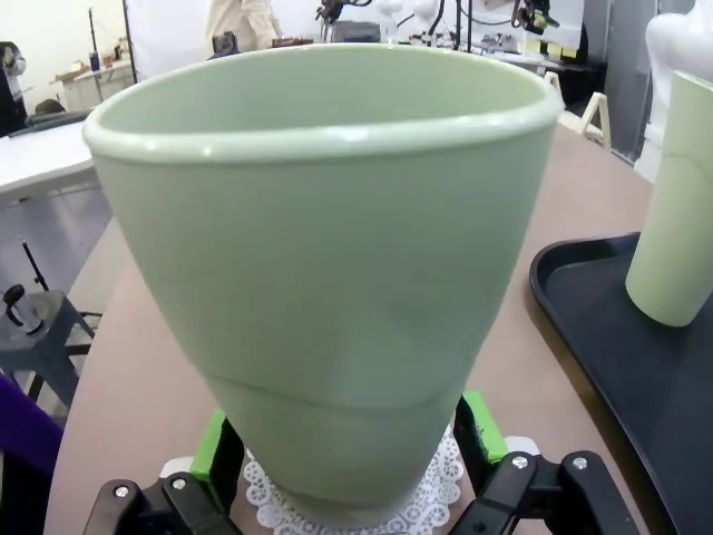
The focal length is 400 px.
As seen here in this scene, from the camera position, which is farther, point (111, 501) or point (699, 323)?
point (699, 323)

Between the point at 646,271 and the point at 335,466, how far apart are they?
250 mm

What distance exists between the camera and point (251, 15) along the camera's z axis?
1.710 m

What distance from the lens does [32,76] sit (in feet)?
9.129

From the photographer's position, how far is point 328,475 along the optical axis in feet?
0.302

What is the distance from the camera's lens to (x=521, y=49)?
69.47 inches

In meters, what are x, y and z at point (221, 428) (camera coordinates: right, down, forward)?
(-0.039, 0.046, 0.112)

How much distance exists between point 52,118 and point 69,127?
0.154 metres

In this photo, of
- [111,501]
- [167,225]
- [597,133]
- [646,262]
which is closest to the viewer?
[167,225]

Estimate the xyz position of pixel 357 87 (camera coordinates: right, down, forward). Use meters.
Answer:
(0.002, -0.050, 0.100)

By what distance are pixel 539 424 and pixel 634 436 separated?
0.169ft

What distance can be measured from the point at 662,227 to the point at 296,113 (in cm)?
23.4

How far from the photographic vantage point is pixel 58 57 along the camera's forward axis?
2.753 meters

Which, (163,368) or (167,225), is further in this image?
(163,368)

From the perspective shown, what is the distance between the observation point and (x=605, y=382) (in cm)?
18.8

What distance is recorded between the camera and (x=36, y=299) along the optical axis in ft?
3.243

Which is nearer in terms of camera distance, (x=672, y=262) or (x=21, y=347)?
(x=672, y=262)

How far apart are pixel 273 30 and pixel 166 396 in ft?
6.816

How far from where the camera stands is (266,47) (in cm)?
172.9

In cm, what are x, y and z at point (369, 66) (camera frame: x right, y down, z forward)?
(0.5, -5.5, 9.8)

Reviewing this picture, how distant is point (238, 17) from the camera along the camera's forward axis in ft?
5.699

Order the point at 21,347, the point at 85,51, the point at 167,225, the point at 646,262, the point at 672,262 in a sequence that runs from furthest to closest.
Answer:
the point at 85,51 > the point at 21,347 > the point at 646,262 > the point at 672,262 > the point at 167,225

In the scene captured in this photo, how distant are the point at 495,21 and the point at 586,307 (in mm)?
2175
